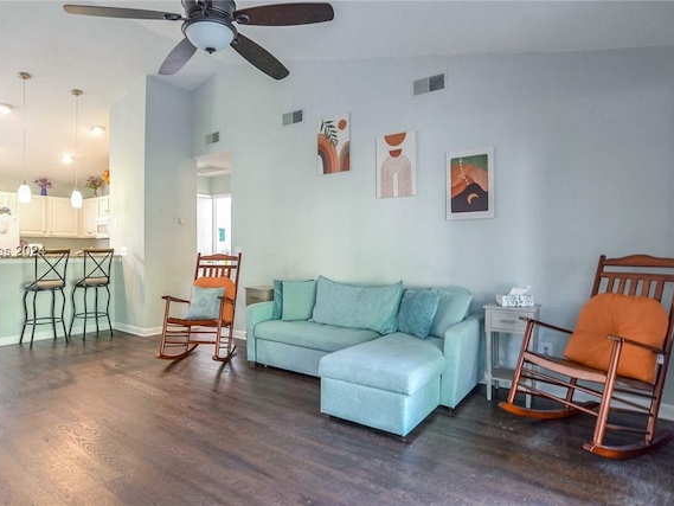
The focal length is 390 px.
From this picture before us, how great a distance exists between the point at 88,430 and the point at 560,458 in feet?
8.97

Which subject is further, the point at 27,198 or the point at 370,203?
the point at 27,198

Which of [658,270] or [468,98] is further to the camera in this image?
[468,98]

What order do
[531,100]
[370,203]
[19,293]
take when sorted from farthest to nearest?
[19,293] → [370,203] → [531,100]

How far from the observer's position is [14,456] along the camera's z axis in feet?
6.84

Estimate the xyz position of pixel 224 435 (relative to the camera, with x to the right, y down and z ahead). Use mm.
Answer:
(-674, 1091, 2343)

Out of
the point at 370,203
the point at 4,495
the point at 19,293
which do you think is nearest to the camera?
the point at 4,495

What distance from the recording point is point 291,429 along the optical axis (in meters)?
2.43

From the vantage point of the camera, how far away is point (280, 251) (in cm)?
459

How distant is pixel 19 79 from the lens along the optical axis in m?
4.60

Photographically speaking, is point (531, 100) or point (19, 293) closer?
point (531, 100)

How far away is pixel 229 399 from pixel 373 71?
3227mm

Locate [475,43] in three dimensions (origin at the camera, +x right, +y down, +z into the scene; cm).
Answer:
(108, -164, 308)

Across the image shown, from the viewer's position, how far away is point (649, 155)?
2.68 metres

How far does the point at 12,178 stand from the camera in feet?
24.2

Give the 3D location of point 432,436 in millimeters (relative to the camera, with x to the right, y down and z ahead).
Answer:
(572, 1095, 2350)

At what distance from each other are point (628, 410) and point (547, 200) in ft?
4.92

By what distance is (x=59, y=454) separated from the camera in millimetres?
2111

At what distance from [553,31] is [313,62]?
94.6 inches

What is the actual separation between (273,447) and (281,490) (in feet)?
1.32

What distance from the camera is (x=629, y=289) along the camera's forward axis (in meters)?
2.61

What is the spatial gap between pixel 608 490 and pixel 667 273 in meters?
1.57

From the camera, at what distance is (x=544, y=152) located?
3.03 m
